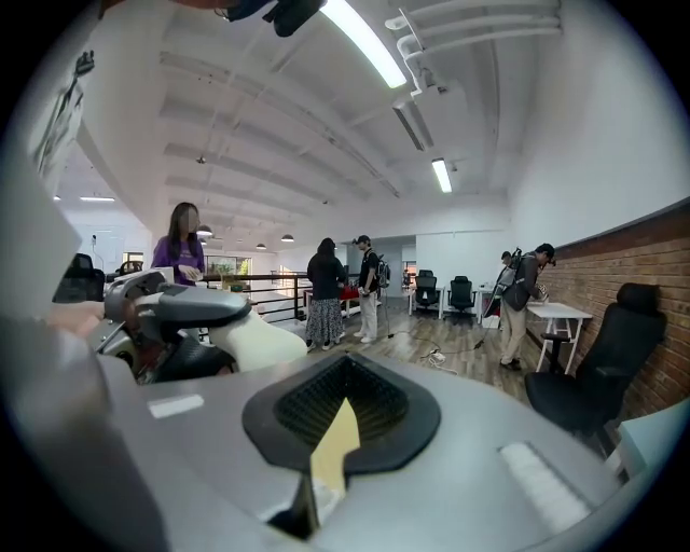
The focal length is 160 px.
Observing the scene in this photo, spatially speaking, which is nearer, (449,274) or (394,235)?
(449,274)

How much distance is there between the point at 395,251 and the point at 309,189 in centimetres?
380.2

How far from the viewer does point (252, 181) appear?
4115 millimetres

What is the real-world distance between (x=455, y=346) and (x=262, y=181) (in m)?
6.089

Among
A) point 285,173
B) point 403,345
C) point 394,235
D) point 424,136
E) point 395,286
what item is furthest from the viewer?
point 395,286

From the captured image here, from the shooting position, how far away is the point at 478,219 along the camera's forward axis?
11.010ft

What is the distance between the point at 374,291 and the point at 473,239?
124.39 inches

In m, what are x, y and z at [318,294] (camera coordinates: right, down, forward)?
(-0.418, 0.312, 2.124)

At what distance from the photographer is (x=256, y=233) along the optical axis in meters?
6.441

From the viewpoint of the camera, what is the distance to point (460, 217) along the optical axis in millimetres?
3632

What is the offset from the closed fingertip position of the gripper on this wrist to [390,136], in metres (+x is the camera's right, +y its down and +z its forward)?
(0.743, -2.491, 2.270)

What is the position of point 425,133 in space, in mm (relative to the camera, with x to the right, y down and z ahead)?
(938, -1725, 1544)

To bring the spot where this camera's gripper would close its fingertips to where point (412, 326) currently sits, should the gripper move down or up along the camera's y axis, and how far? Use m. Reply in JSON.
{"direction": "down", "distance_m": 1.066}

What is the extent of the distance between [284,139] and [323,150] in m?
0.857

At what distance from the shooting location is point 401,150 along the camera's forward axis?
272.5cm

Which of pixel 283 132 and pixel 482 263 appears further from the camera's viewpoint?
pixel 482 263

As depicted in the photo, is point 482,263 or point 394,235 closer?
point 482,263

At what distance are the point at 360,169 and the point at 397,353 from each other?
13.320 ft

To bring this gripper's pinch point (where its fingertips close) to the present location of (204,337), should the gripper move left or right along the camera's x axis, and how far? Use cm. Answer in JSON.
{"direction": "left", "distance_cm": 189.2}

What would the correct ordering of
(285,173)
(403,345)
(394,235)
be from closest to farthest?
(403,345) < (285,173) < (394,235)

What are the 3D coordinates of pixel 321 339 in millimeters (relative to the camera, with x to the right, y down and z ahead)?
(-393, 947, 2153)

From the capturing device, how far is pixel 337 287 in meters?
2.186

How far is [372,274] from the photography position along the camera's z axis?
226.1 cm

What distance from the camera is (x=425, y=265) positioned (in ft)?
14.017

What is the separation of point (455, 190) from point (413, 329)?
12.073ft

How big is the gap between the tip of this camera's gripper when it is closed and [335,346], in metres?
2.385

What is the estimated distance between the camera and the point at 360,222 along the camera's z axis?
18.496 feet
